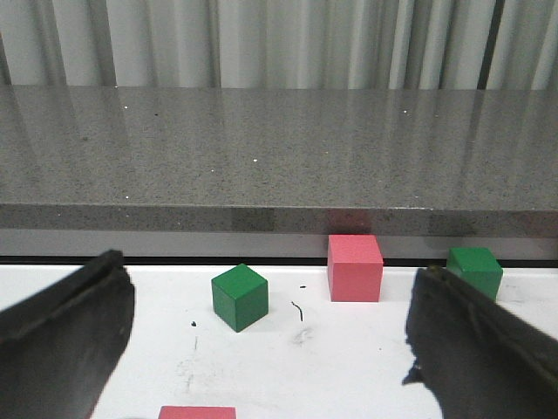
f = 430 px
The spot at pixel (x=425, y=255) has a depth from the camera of 59 cm.
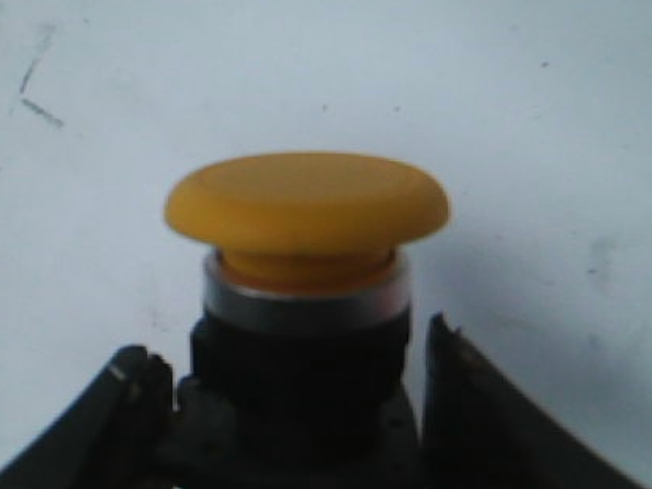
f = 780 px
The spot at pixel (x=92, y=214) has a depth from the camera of 24 cm.
